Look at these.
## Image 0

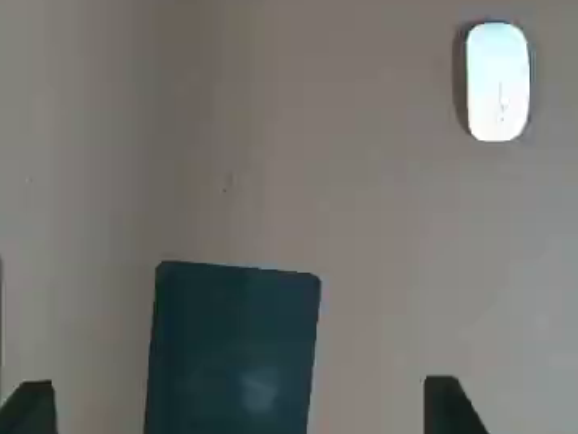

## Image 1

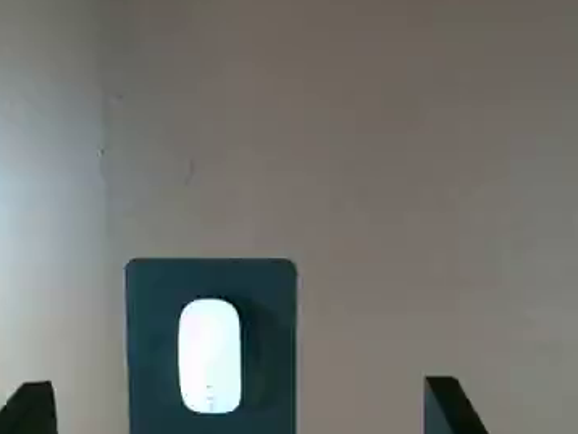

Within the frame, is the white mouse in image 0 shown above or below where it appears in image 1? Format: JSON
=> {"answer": "above"}
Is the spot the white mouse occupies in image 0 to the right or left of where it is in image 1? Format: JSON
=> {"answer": "right"}
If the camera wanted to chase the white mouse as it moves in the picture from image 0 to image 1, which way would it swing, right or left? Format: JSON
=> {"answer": "left"}
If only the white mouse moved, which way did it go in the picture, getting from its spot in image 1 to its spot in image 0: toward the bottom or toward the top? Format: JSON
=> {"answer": "toward the top"}
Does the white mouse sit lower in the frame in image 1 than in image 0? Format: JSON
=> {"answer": "yes"}
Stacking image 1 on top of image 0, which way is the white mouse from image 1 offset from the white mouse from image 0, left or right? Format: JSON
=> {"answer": "left"}
